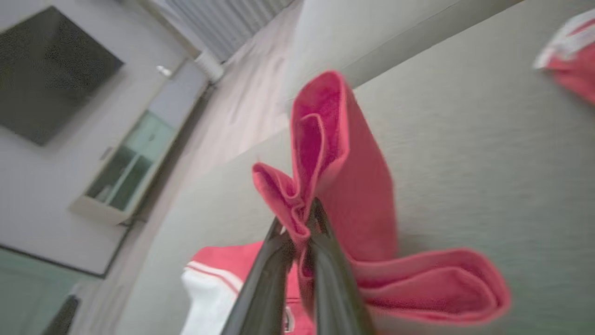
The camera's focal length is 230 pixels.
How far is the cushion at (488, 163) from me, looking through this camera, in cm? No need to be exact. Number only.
18
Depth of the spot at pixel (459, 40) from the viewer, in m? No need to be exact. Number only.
0.29
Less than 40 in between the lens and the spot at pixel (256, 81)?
No
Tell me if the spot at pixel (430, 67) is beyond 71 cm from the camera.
No
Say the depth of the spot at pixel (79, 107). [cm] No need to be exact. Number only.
193
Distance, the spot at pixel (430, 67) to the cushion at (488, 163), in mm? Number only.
172
